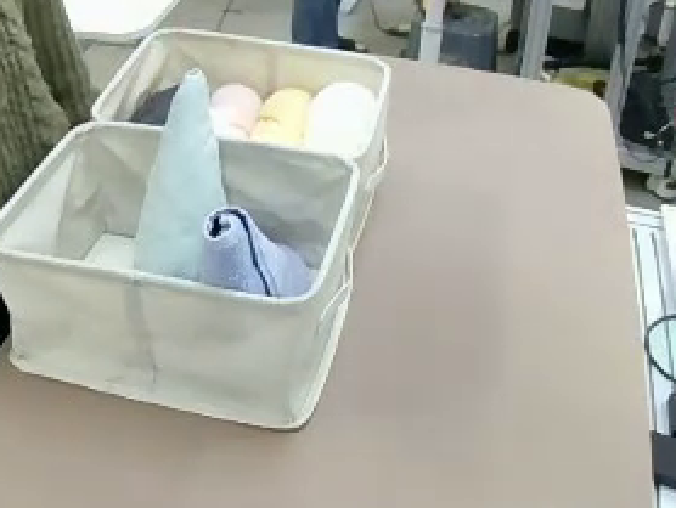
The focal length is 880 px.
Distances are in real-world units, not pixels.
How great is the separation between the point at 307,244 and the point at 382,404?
0.19 metres

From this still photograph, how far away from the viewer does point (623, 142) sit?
9.151ft

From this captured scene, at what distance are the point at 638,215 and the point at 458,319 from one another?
56.8 centimetres

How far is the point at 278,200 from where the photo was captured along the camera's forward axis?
2.766ft

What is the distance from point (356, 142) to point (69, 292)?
361 millimetres

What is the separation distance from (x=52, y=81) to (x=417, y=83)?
0.54 meters

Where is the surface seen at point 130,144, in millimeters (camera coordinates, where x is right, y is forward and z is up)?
(-200, 837, 108)

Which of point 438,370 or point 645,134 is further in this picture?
point 645,134

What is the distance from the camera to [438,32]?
2.59m

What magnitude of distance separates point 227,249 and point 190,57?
45.6cm

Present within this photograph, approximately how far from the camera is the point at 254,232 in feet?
2.16

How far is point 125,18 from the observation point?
140.6cm

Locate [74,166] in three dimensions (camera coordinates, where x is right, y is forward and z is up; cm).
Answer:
(-25.1, 81.8, 8.6)

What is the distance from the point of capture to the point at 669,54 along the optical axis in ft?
9.34

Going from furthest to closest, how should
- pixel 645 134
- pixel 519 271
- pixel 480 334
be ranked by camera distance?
pixel 645 134 > pixel 519 271 > pixel 480 334

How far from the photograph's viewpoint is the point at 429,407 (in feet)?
2.48

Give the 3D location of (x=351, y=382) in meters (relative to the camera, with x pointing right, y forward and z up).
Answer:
(0.013, 0.770, -0.112)

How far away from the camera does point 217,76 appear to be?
103.2 centimetres

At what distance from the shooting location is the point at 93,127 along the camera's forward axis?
0.83m

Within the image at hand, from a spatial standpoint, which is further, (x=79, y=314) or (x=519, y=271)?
(x=519, y=271)

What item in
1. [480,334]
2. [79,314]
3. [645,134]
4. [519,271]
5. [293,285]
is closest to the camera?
[79,314]

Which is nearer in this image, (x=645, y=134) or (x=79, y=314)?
(x=79, y=314)

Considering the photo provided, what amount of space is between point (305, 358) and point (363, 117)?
35.7cm
